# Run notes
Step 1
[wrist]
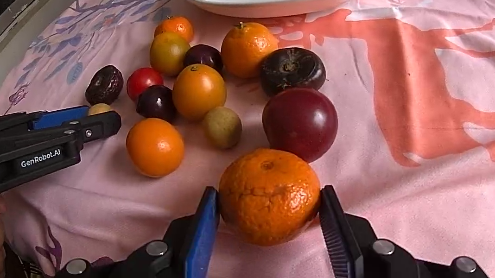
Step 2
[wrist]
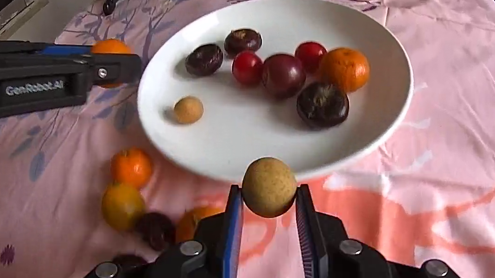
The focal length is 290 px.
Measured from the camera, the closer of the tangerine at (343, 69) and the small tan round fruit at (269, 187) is the small tan round fruit.
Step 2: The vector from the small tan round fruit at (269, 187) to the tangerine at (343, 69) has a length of 15.1 cm.
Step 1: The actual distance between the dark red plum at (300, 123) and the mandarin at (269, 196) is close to 4.1 cm.
